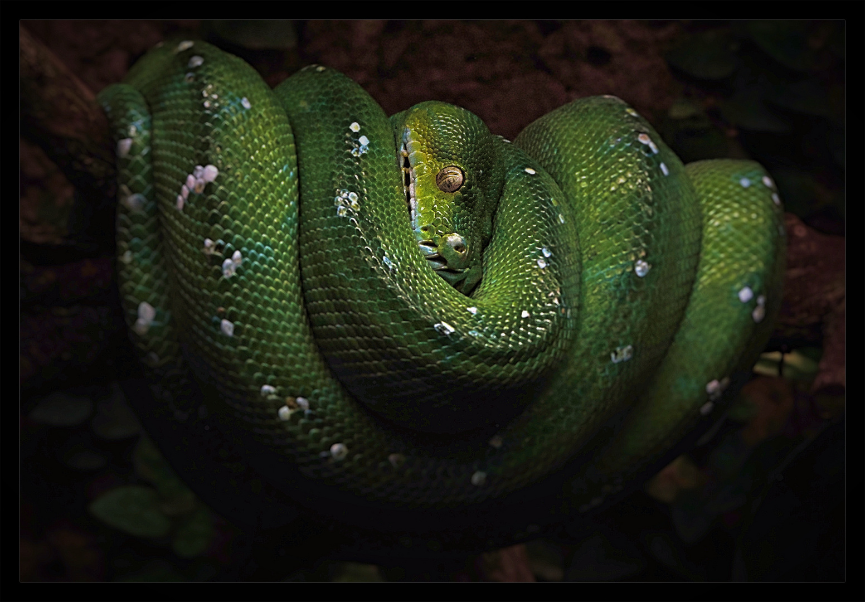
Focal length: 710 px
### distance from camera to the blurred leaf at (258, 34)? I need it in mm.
Depth: 252 mm.

